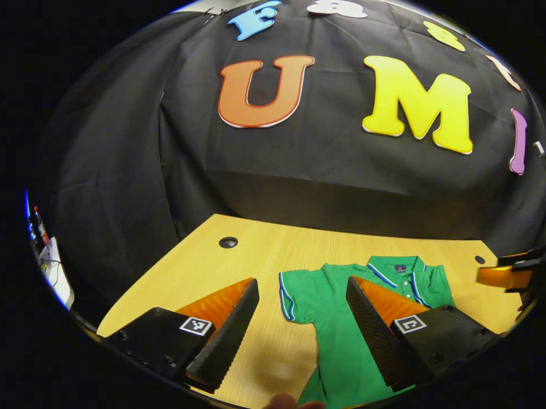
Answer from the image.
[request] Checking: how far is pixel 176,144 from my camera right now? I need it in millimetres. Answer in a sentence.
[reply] Along the camera's viewing axis, pixel 176,144 is 550 millimetres out.
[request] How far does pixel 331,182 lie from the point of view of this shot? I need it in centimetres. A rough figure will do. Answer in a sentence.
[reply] In this image, the depth of pixel 331,182 is roughly 46 centimetres.
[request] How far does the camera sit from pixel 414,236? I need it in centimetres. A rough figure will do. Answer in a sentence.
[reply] The z-distance from the camera to pixel 414,236 is 44 centimetres.
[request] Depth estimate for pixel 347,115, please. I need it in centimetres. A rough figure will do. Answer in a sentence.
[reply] The z-distance from the camera to pixel 347,115 is 38 centimetres.
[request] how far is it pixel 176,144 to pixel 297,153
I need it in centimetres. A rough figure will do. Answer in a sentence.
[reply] Between pixel 176,144 and pixel 297,153, the distance is 43 centimetres.
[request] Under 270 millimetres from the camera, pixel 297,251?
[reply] Nope
